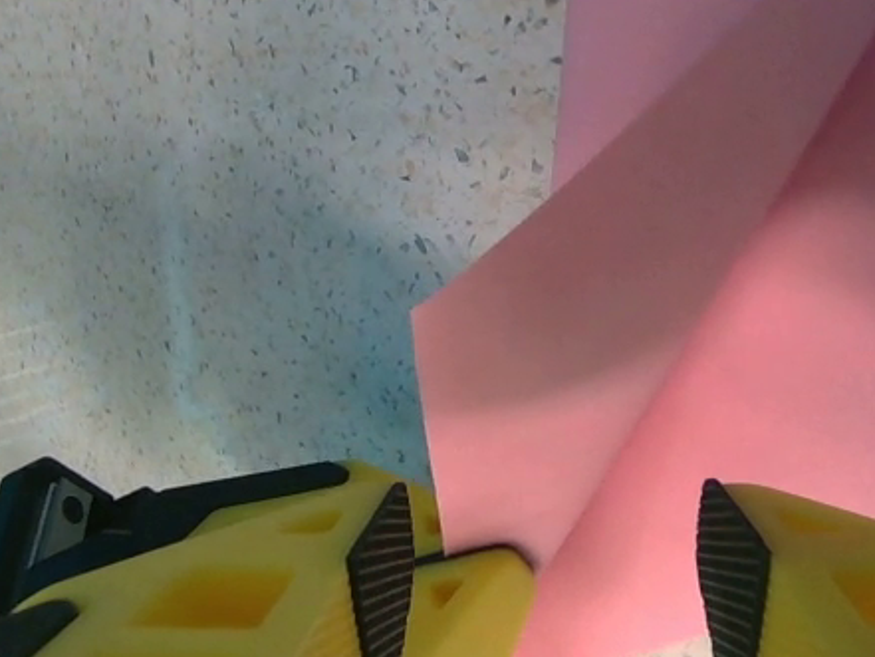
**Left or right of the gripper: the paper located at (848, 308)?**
right

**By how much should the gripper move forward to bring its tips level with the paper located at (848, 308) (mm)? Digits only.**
36

